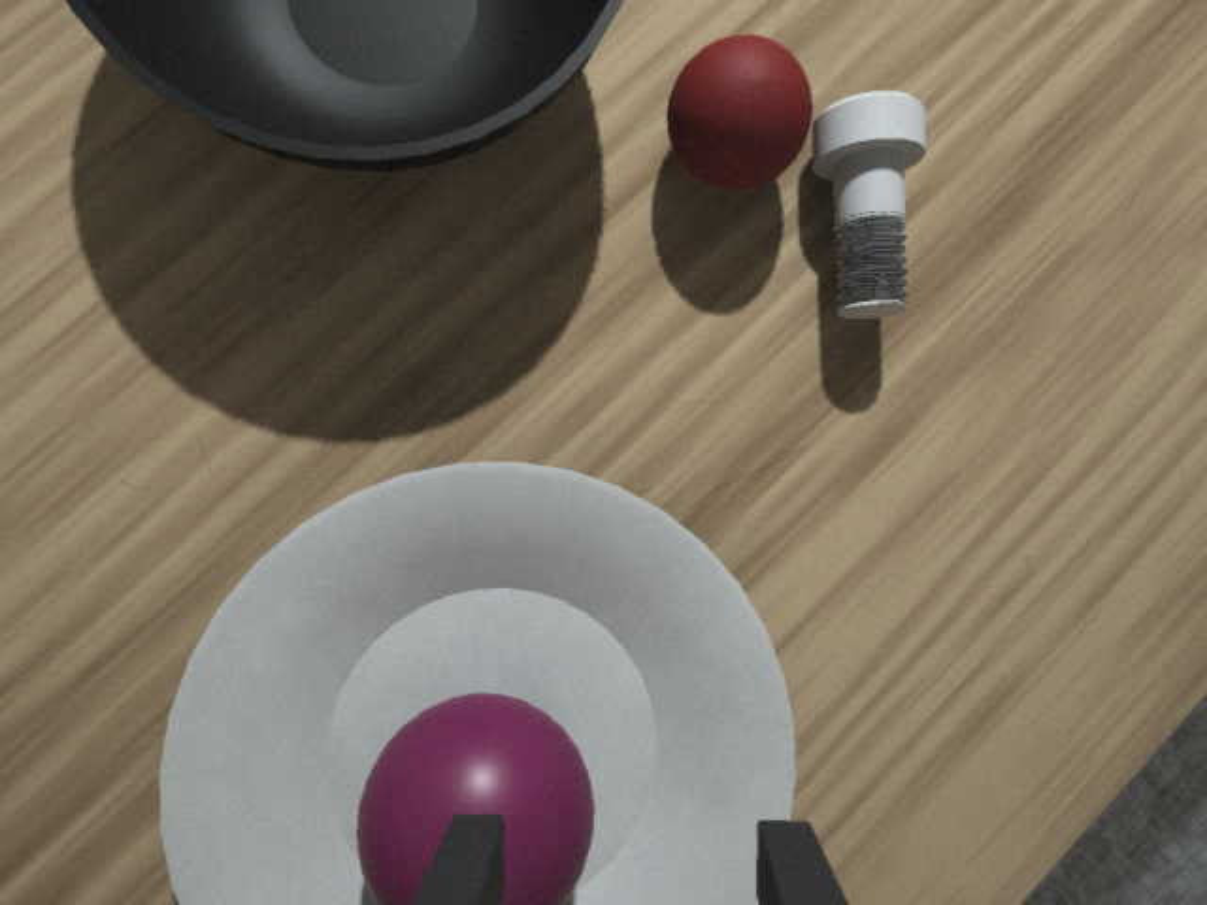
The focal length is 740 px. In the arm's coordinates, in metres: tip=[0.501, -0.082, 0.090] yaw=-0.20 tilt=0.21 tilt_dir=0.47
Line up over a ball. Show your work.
Ball: at (478, 777)
Spot straight below the gripper: (584, 708)
Offset right in the picture ≈ -0.028 m
Offset up in the picture ≈ 0.002 m
Picture right, in the arm's axes = (cos(yaw), sin(yaw)) = (cos(-0.20), sin(-0.20)) = (0.980, -0.199)
Picture up, in the arm's axes = (-sin(yaw), cos(yaw)) = (0.199, 0.980)
Move = offset right * picture right + offset up * picture up = -0.028 * (0.980, -0.199) + 0.002 * (0.199, 0.980) = (-0.027, 0.008) m
Target = tip + move = (0.501, -0.082) + (-0.027, 0.008) = (0.474, -0.074) m
Distance to move = sqrt((-0.027)^2 + 0.008^2) = 0.028 m
Lined up to begin with (within 0.02 m)? 0.028 >= 0.02, so no
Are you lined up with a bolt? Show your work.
Bolt: at (870, 195)
Spot straight below the gripper: (584, 708)
Offset right in the picture ≈ 0.079 m
Offset up in the picture ≈ 0.145 m
Picture right, in the arm's axes = (cos(yaw), sin(yaw)) = (cos(-0.20), sin(-0.20)) = (0.980, -0.199)
Picture up, in the arm's axes = (-sin(yaw), cos(yaw)) = (0.199, 0.980)
Move = offset right * picture right + offset up * picture up = 0.079 * (0.980, -0.199) + 0.145 * (0.199, 0.980) = (0.106, 0.126) m
Target = tip + move = (0.501, -0.082) + (0.106, 0.126) = (0.607, 0.044) m
Distance to move = sqrt(0.106^2 + 0.126^2) = 0.165 m
Lined up (within 0.02 m)? 0.165 >= 0.02, so no
